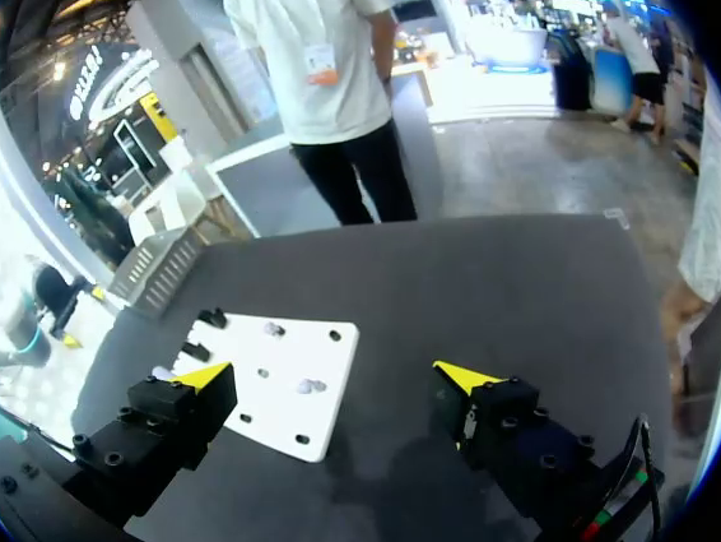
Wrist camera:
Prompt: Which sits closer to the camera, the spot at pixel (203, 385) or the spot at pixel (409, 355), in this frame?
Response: the spot at pixel (203, 385)

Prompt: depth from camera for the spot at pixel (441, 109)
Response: 2.374 metres

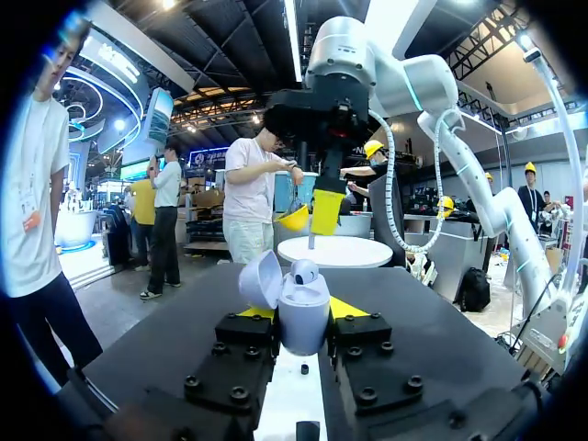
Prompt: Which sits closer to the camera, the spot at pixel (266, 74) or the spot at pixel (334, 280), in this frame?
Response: the spot at pixel (334, 280)

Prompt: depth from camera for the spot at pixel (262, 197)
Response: 1.126 metres

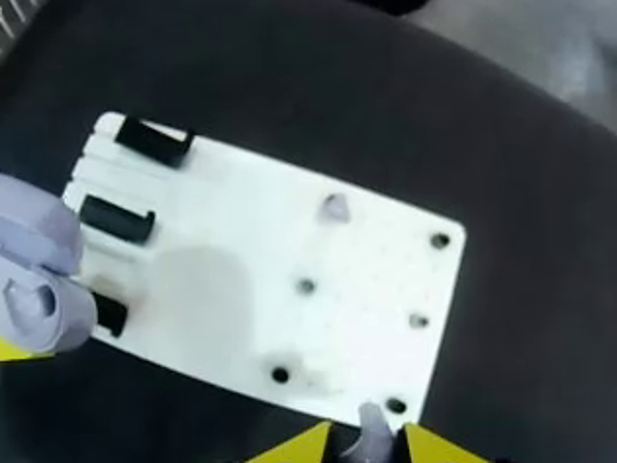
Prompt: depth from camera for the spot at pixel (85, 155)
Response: 0.286 metres

